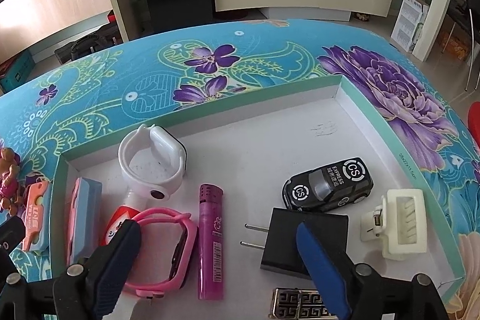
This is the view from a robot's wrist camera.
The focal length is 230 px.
1. Tell me the distance from the viewpoint to the black plug. Roughly is fine. Say it as you would aloud.
Five inches
2. Range to the purple lighter? Roughly is fine. Say it as you would aloud.
Six inches
